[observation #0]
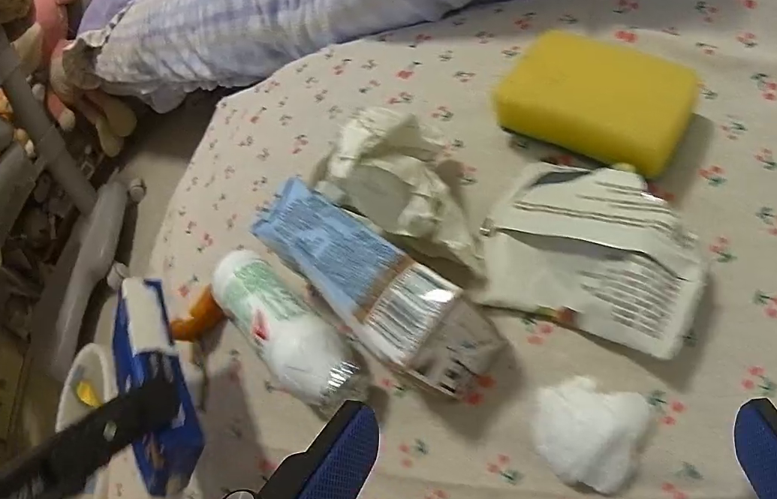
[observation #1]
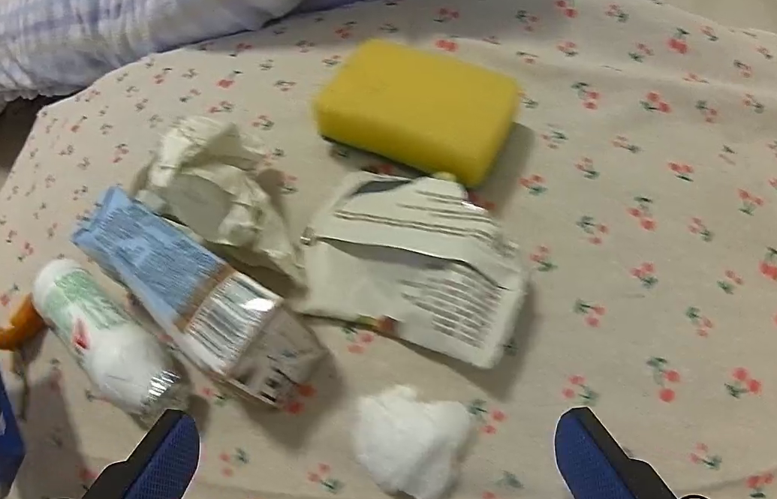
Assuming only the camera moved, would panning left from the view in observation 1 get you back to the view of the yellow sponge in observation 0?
yes
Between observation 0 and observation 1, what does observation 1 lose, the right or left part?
left
